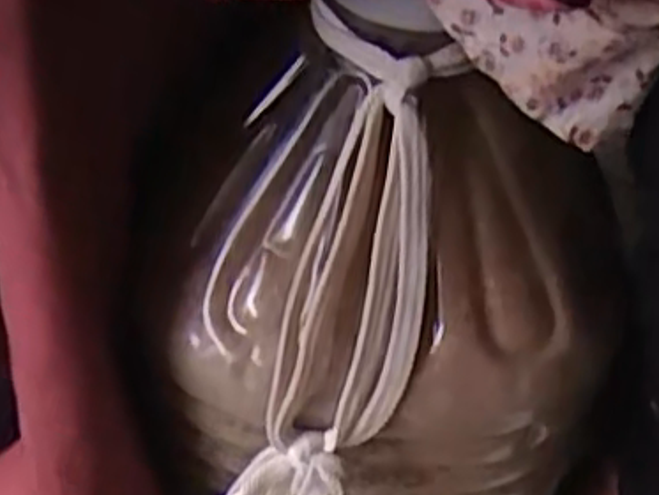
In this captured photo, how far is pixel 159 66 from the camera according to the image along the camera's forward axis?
0.349 meters

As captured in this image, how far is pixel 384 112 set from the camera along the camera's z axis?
0.310m

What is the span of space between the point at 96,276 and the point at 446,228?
11.8 cm

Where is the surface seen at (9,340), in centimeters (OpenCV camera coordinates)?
(-10.7, 3.1, 33.6)

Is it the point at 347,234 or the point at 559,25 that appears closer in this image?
the point at 559,25

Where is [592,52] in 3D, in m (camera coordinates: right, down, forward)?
(0.073, -0.054, 0.269)

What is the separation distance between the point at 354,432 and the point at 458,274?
0.207 feet

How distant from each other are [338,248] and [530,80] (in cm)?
8.0

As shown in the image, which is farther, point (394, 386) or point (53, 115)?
point (394, 386)

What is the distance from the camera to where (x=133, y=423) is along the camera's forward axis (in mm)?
366

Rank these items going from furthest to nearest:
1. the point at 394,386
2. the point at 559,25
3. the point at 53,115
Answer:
the point at 394,386 → the point at 53,115 → the point at 559,25

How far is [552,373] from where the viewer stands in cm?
33.8

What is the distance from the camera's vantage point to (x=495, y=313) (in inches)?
12.88

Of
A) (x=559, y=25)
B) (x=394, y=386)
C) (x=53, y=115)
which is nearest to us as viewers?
(x=559, y=25)

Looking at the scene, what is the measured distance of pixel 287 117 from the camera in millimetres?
332

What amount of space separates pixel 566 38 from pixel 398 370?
0.119m

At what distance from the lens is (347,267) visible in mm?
316

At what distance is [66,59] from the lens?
296 mm

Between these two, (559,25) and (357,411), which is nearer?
(559,25)

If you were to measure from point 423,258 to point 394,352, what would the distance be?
3.2cm

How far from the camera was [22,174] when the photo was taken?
289 millimetres

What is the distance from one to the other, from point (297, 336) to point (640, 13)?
0.144m

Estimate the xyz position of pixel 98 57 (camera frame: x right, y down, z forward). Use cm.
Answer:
(-7.2, -5.9, 31.3)
